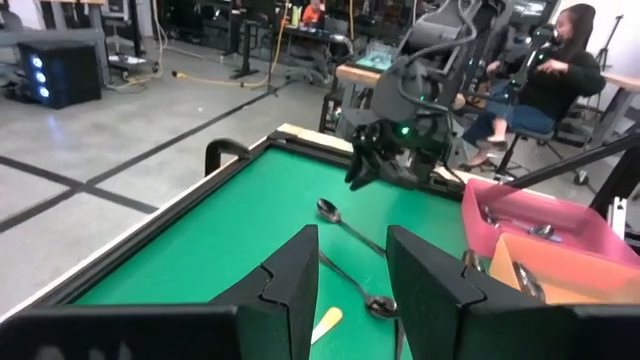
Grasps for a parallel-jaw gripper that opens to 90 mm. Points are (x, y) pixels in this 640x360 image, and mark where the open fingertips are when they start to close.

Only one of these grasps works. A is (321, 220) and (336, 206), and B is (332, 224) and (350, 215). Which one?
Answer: A

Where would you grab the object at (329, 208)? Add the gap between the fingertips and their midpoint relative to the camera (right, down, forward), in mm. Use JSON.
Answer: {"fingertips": [[311, 215], [342, 208]], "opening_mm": 67, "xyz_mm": [8, 52, 583]}

